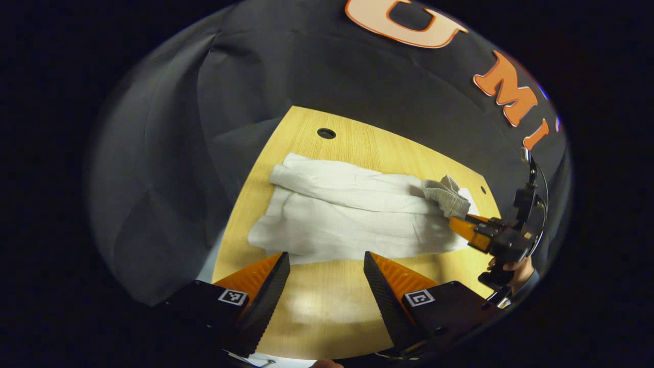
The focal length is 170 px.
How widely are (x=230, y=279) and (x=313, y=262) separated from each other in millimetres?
153

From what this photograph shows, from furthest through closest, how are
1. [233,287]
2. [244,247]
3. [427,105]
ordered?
[427,105]
[244,247]
[233,287]

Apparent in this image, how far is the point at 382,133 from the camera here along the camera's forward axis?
51.8 cm

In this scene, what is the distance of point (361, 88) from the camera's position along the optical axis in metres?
0.372

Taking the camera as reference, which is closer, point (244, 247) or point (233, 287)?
point (233, 287)

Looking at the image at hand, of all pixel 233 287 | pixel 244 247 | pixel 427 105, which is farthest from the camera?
pixel 427 105

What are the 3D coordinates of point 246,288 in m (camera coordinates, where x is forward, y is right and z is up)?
(0.078, -0.052, -0.075)

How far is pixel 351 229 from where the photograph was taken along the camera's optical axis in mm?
266

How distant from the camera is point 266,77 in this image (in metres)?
0.336

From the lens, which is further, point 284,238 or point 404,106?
point 404,106

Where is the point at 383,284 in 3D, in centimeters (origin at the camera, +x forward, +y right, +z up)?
(8.9, 4.0, -7.7)

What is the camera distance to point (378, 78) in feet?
1.091

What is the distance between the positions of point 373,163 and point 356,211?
0.185 meters

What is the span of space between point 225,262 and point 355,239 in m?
0.216

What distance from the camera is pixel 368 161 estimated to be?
41.0cm

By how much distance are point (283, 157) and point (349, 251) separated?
0.254m

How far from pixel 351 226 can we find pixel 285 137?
0.935ft

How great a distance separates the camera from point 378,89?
366 mm

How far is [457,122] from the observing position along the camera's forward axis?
1.346ft

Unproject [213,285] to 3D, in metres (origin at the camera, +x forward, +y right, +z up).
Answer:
(0.065, -0.070, -0.070)

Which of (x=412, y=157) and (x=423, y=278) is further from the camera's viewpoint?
(x=412, y=157)

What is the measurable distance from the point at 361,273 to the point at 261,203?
217 mm

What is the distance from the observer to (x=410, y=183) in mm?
357
